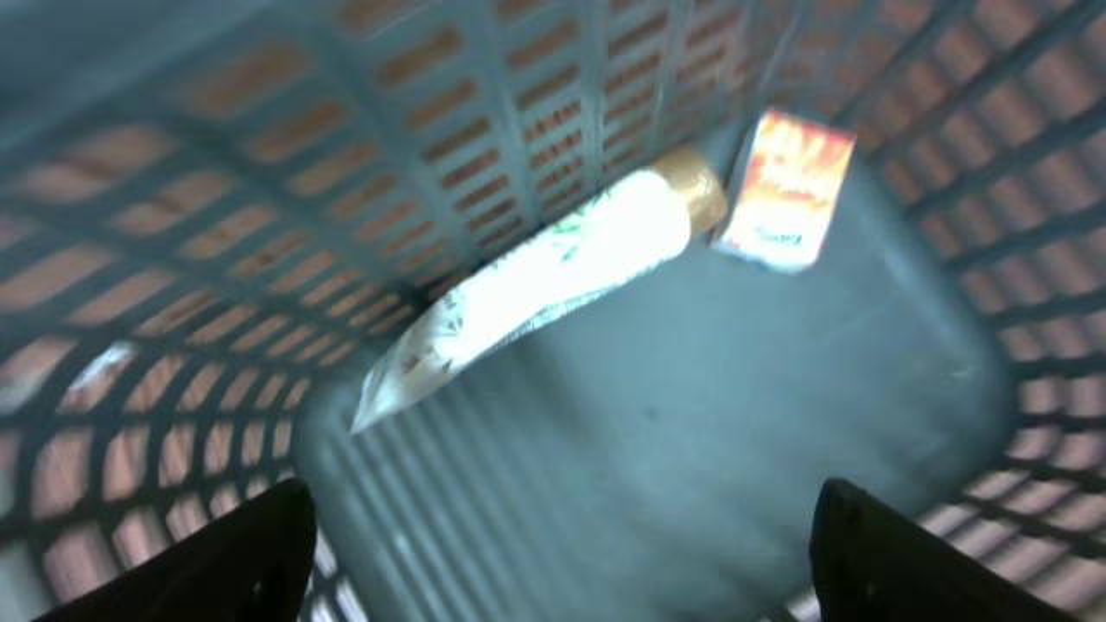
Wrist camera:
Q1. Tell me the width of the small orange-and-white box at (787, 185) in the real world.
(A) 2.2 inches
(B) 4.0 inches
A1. (A) 2.2 inches

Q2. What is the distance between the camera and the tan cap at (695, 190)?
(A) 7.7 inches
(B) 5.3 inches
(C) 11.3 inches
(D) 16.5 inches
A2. (C) 11.3 inches

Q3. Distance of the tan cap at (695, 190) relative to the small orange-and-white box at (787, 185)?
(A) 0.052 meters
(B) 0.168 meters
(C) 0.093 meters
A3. (A) 0.052 meters

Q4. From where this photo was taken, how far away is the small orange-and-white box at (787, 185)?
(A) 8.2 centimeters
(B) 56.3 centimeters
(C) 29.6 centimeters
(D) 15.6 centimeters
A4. (C) 29.6 centimeters

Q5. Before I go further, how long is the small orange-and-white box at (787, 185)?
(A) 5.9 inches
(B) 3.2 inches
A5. (B) 3.2 inches

